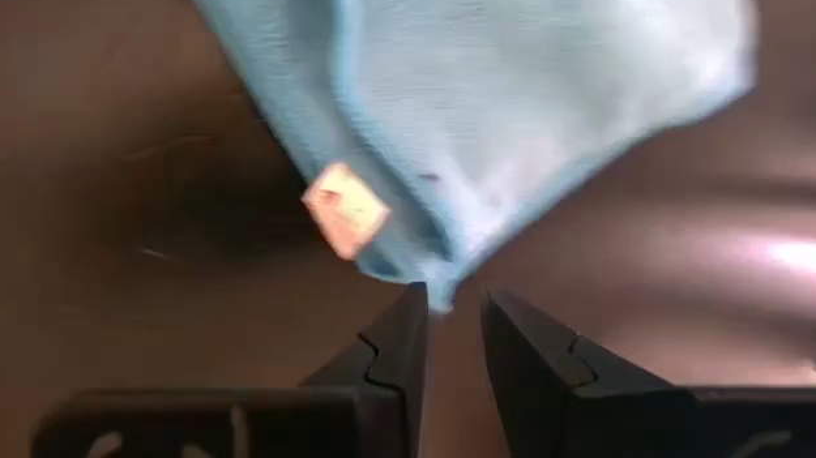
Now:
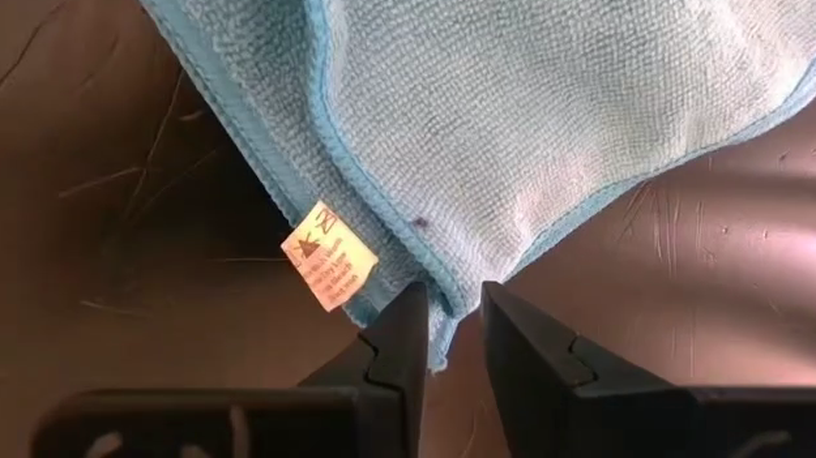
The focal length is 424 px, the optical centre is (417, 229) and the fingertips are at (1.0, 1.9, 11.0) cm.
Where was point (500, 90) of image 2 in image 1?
[486, 75]
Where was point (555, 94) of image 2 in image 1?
[529, 78]
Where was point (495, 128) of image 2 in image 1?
[484, 104]
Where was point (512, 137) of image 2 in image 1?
[498, 112]
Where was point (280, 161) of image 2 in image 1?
[305, 126]
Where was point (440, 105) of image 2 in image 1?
[439, 84]
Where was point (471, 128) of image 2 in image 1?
[465, 103]
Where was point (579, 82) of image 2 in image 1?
[547, 68]
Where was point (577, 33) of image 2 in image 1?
[543, 26]
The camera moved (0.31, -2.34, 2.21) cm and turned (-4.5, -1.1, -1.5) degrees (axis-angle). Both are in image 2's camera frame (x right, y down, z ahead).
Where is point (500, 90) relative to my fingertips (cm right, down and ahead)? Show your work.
Same point in image 1: (486, 75)
Lens distortion: small
With the camera's turn undone = (486, 75) rotated by (4.5, 1.1, 1.5) degrees = (501, 38)
Parallax in y = 38 - 90 = -52 px
Pixels from centre = 38 - 229 = -191 px
Depth = (focal length × move down - pixels from centre × move ahead) / parallax = (424 × (-2.34) - (-191) × 2.21) / (-52) = (-992.16 - (-422.11)) / (-52) = -570.05 / (-52) = 11.0 cm
Right of the camera = (x - centre x) × depth / focal length = (500 - 417) × 11.0 / 424 = 2.2 cm
Down from the camera = (y - centre y) × depth / focal length = (90 - 229) × 11.0 / 424 = -3.6 cm
Offset = (right, down, depth) - fingertips = (2.2, -3.6, 11.0) - (1.0, 1.9, 11.0) = (1.2, -5.5, 0.0) cm
Would closing now pinch that exact spot? no
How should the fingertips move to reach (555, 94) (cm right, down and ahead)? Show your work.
Same point in image 1: (529, 78)
Lens distortion: small
With the camera's turn undone = (529, 78) rotated by (4.5, 1.1, 1.5) degrees = (546, 42)
Parallax in y = 42 - 94 = -52 px
Pixels from centre = 42 - 229 = -187 px
Depth = (focal length × move down - pixels from centre × move ahead) / parallax = (424 × (-2.34) - (-187) × 2.21) / (-52) = (-992.16 - (-413.27)) / (-52) = -578.89 / (-52) = 11.1 cm
Right of the camera = (x - centre x) × depth / focal length = (555 - 417) × 11.1 / 424 = 3.6 cm
Down from the camera = (y - centre y) × depth / focal length = (94 - 229) × 11.1 / 424 = -3.5 cm
Offset = (right, down, depth) - fingertips = (3.6, -3.5, 11.1) - (1.0, 1.9, 11.0) = (2.6, -5.4, 0.1) cm
Would closing now pinch that exact spot? no
